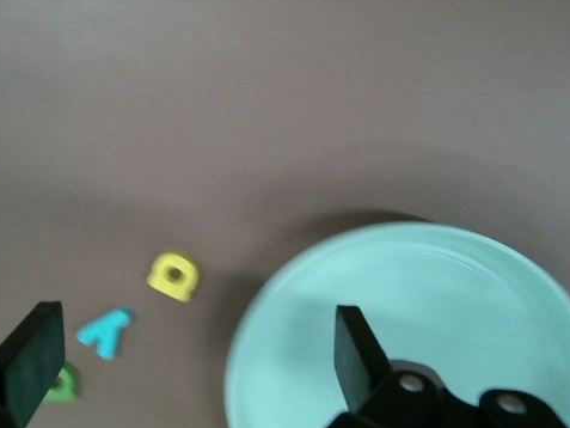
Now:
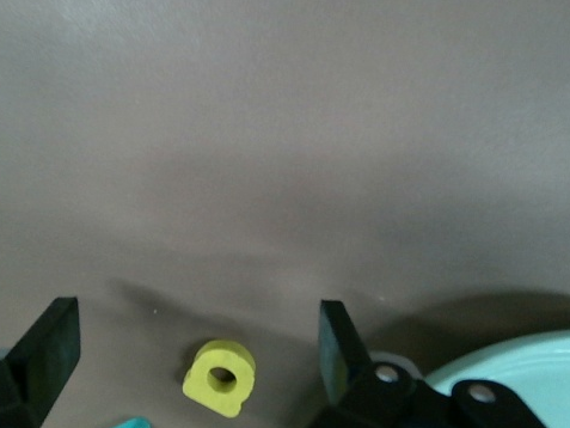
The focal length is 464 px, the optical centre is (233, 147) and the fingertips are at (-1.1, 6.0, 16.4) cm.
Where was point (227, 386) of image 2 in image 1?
[178, 280]
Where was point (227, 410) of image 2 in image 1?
[181, 297]
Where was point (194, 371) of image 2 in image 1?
[154, 269]
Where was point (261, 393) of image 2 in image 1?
[204, 287]
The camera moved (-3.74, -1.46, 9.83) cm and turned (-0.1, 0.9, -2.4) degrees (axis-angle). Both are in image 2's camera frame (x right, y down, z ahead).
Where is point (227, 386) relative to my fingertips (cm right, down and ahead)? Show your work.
Match in image 1: (178, 280)
Lens distortion: small
Without the rotation = (178, 280) rotated by (0.1, -0.9, 2.4) degrees = (165, 277)
Shift in y = 277 − 386 = -109 px
Pixels from centre = 277 − 147 = 130 px
Depth = (focal length × move down − pixels from centre × move ahead) / shift = (464 × (-1.46) − 130 × 9.83) / (-109) = (-677.44 − 1277.9) / (-109) = -1955.34 / (-109) = 17.9 cm
Right of the camera = (x − centre x) × depth / focal length = (227 − 233) × 17.9 / 464 = -0.2 cm
Down from the camera = (y − centre y) × depth / focal length = (386 − 147) × 17.9 / 464 = 9.2 cm
Offset = (right, down, depth) − fingertips = (-0.2, 9.2, 17.9) − (-1.1, 6.0, 16.4) = (0.9, 3.2, 1.5) cm
Would closing now pinch that exact spot? no
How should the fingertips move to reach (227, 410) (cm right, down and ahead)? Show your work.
Match in image 1: (181, 297)
Lens distortion: small
Without the rotation = (181, 297) rotated by (0.1, -0.9, 2.4) degrees = (167, 294)
Shift in y = 294 − 410 = -116 px
Pixels from centre = 294 − 147 = 147 px
Depth = (focal length × move down − pixels from centre × move ahead) / shift = (464 × (-1.46) − 147 × 9.83) / (-116) = (-677.44 − 1445.01) / (-116) = -2122.45 / (-116) = 18.3 cm
Right of the camera = (x − centre x) × depth / focal length = (227 − 233) × 18.3 / 464 = -0.2 cm
Down from the camera = (y − centre y) × depth / focal length = (410 − 147) × 18.3 / 464 = 10.4 cm
Offset = (right, down, depth) − fingertips = (-0.2, 10.4, 18.3) − (-1.1, 6.0, 16.4) = (0.9, 4.4, 1.9) cm
Would closing now pinch that exact spot? no
